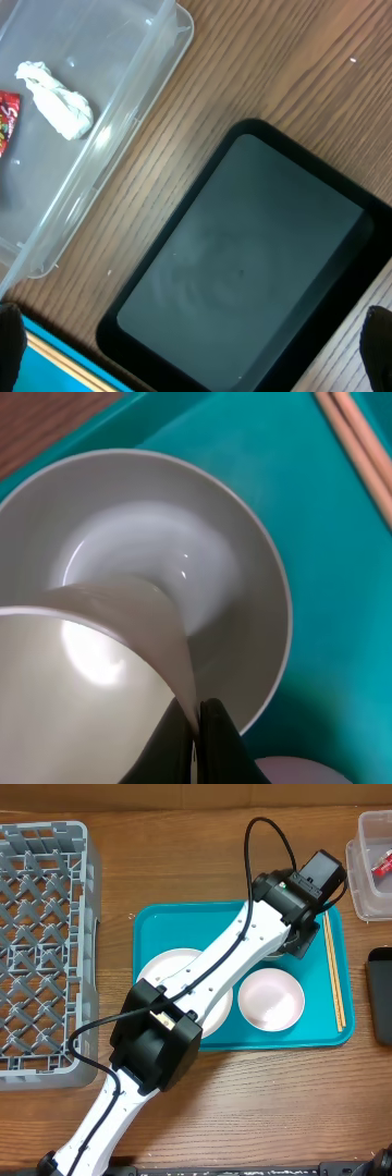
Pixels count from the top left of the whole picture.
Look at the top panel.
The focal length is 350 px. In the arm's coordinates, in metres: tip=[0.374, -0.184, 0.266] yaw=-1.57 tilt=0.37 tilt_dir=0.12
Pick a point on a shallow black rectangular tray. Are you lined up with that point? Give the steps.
Shallow black rectangular tray: pixel (248, 261)
Spot straight below the gripper: (204, 211)
Gap right in the picture ≈ 0.046 m
Gap up in the picture ≈ -0.052 m
Picture right, in the arm's axes = (cos(yaw), sin(yaw)) = (cos(-1.57), sin(-1.57)) = (0.001, -1.000)
Picture up, in the arm's axes = (-sin(yaw), cos(yaw)) = (1.000, 0.001)
Move = gap right * picture right + gap up * picture up = 0.046 * (0.001, -1.000) + (-0.052) * (1.000, 0.001) = (-0.052, -0.046) m
Target = tip + move = (0.374, -0.184) + (-0.052, -0.046) = (0.322, -0.230) m
Distance to move = sqrt((-0.052)^2 + (-0.046)^2) = 0.069 m
Lined up (within 0.02 m)? 0.069 >= 0.02, so no
